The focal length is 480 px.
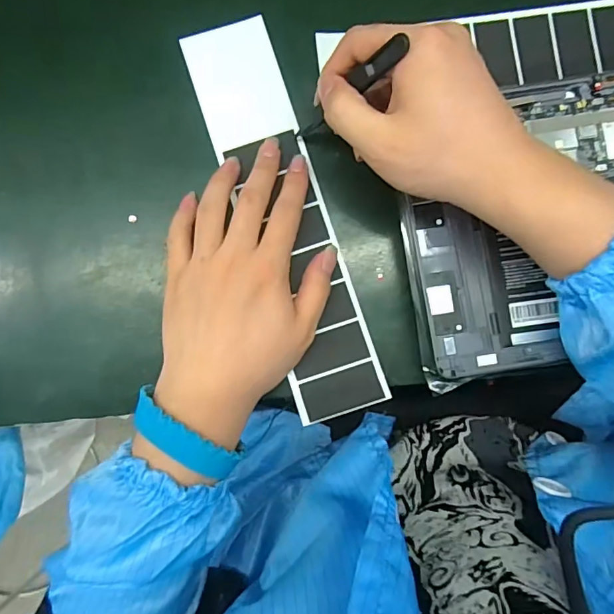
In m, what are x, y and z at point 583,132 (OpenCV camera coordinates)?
(0.171, -0.108, 0.302)

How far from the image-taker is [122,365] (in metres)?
0.31

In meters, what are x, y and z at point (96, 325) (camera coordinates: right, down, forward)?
(-0.136, 0.012, 0.308)

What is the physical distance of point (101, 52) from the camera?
12.57 inches

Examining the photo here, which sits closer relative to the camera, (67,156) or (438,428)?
(67,156)

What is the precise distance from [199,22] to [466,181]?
217 mm

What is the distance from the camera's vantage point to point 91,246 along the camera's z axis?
313mm

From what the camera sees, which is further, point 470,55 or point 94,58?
point 94,58

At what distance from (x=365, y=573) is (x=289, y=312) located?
13.5 centimetres

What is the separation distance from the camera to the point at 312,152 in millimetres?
319

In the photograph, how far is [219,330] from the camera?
0.886ft

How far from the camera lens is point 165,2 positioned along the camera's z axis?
0.32 meters

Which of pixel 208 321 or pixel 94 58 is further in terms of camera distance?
pixel 94 58

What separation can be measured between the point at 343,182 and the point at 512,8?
16.6cm

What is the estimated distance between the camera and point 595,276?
0.24 metres

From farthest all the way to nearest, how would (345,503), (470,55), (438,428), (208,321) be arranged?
1. (438,428)
2. (345,503)
3. (208,321)
4. (470,55)

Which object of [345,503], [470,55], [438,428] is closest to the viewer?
[470,55]

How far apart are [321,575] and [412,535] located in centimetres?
8.3

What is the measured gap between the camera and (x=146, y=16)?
0.32 metres

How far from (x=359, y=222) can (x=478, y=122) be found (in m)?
0.11

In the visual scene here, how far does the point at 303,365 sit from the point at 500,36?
0.26 meters

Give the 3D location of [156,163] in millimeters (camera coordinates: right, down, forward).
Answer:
(-102, -97, 317)

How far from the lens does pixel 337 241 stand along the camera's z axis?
1.042 ft
